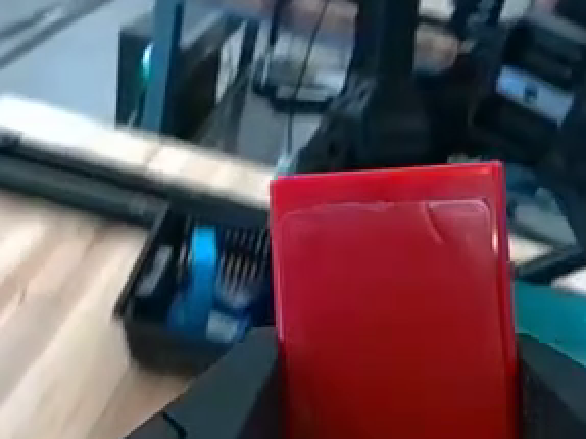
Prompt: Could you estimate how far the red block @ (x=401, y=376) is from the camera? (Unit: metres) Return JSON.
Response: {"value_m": 0.092}

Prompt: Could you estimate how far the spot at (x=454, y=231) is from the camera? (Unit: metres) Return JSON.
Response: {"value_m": 0.093}

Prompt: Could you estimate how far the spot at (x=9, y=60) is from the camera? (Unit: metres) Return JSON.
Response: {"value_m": 2.796}

